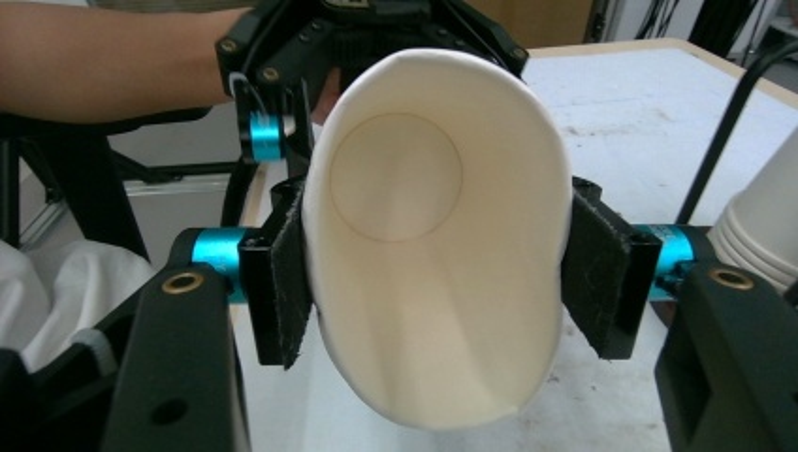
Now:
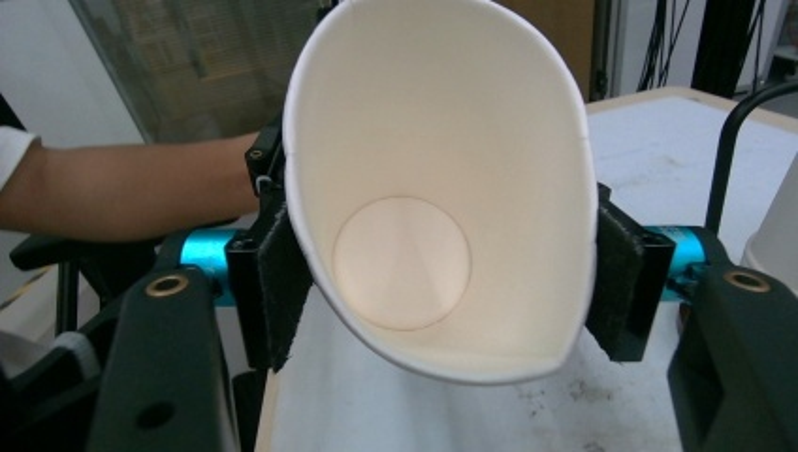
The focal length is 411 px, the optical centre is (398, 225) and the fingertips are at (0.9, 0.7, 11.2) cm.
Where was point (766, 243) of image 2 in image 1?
[753, 204]
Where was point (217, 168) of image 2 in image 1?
[184, 48]
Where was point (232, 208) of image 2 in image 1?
[202, 96]
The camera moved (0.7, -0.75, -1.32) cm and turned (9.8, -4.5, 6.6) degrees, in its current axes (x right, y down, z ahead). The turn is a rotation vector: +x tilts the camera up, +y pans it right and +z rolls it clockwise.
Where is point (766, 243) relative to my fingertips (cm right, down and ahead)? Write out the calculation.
Same point in image 1: (753, 204)
Lens distortion: small
Without the rotation = (753, 204) rotated by (-9.8, 4.5, -6.6) degrees = (811, 230)
Shift in x = 811 − 766 = 45 px
Pixels from centre = 811 − 398 = 413 px
Depth = (focal length × move right − pixels from centre × move ahead) / shift = (411 × 0.7 − 413 × (-1.32)) / 45 = (287.7 − (-545.16)) / 45 = 832.86 / 45 = 18.5 cm
Right of the camera ≈ 16.8 cm
Down from the camera ≈ 0.8 cm
From the fingertips = (right, down, depth) − fingertips = (16.8, 0.8, 18.5) − (0.9, 0.7, 11.2) = (15.9, 0.1, 7.3) cm
Would closing now pinch that exact spot? no
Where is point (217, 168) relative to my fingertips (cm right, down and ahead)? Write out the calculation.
Same point in image 1: (184, 48)
Lens distortion: small, but the point shifts too little to triangulate reliably
Depth ≈ 31.7 cm
Right of the camera = (x − centre x) × depth / focal length = (217 − 398) × 31.7 / 411 = -14.0 cm
Down from the camera = (y − centre y) × depth / focal length = (168 − 225) × 31.7 / 411 = -4.4 cm
From the fingertips = (right, down, depth) − fingertips = (-14.0, -4.4, 31.7) − (0.9, 0.7, 11.2) = (-14.9, -5.1, 20.5) cm
Would closing now pinch that exact spot? no
